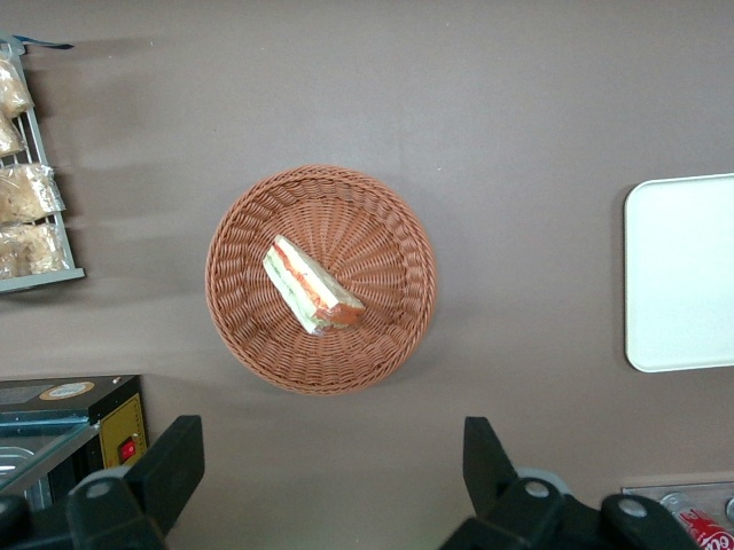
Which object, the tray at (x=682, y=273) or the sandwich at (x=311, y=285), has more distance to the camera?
The tray.

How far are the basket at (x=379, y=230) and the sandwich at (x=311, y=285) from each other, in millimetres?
134 mm.

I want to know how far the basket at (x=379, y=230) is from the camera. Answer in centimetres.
59.4 cm.

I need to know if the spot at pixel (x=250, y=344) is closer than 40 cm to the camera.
No.

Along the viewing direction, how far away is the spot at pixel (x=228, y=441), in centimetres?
65.2 cm.

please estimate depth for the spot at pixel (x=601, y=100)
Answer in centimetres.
58.0 cm.

